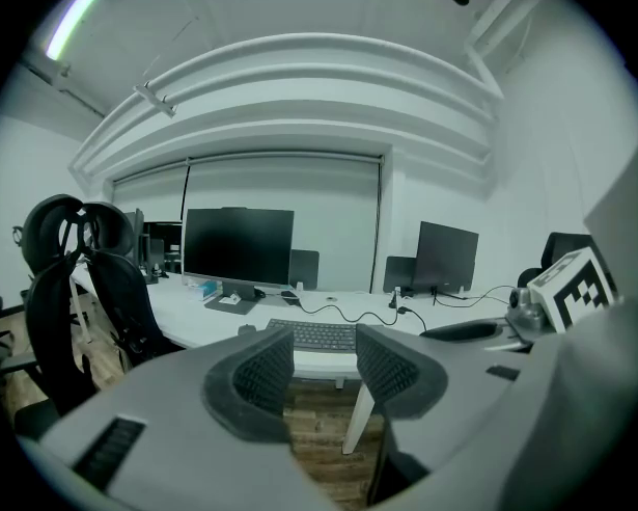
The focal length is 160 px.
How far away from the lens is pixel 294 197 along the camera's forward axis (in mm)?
1163

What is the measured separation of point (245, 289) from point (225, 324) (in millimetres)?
226

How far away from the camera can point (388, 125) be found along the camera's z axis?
35.10 inches

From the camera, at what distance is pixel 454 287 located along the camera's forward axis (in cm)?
92.7

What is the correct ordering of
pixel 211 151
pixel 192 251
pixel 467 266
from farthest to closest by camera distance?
1. pixel 211 151
2. pixel 467 266
3. pixel 192 251

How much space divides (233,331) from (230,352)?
0.519 meters

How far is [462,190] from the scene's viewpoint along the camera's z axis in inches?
36.83

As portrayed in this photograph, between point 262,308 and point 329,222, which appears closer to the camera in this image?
point 262,308

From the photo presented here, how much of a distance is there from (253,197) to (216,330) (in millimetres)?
1032

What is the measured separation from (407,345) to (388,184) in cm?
116.9

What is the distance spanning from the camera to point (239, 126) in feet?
2.993

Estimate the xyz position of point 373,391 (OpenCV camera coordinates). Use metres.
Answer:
(0.035, 0.088, 0.080)

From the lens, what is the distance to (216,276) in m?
0.634

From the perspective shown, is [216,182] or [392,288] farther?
[216,182]

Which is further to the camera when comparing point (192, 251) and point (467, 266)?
point (467, 266)

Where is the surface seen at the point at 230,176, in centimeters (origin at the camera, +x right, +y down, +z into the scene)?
(-76.0, -67.6, 115.5)

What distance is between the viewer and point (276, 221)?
62.2 cm

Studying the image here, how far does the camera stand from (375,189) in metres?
1.137

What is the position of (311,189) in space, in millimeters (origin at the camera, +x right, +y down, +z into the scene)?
(-57, -510, 1152)

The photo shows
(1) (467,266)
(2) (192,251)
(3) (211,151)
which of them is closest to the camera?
(2) (192,251)

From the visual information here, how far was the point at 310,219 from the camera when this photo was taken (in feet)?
3.868

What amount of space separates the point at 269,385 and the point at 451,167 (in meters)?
1.581

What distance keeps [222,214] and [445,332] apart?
0.800 metres
